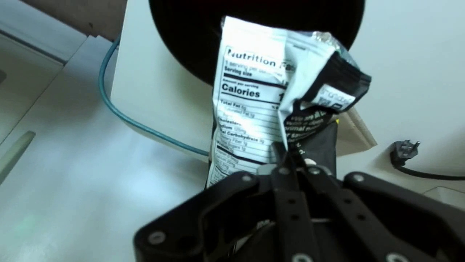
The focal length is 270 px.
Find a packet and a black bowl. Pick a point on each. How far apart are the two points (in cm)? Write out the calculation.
Packet: pixel (291, 81), depth ≈ 14.2 cm
Black bowl: pixel (187, 19), depth ≈ 27.1 cm
Offset in the image plane ≈ 11.7 cm
Depth offset = 27.1 − 14.2 = 12.9 cm
Straight-line distance = √(offset in the image plane² + depth offset²) = √(11.7² + 12.9²) = 17.4 cm
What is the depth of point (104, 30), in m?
1.287
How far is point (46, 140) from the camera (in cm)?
95.1
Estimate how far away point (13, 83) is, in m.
0.995
